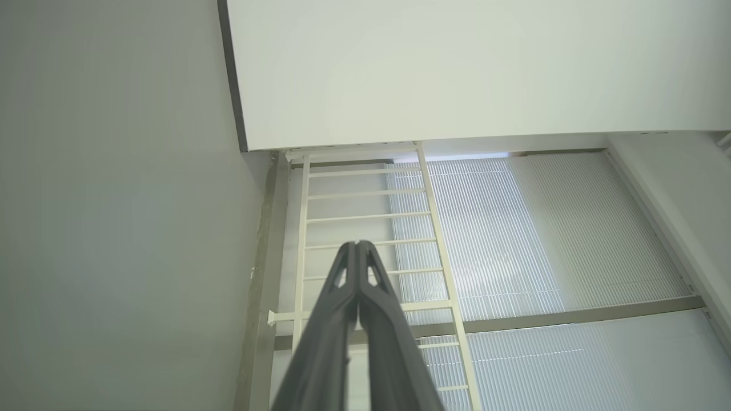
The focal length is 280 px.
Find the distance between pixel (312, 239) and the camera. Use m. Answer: Its depth is about 1.41 metres.
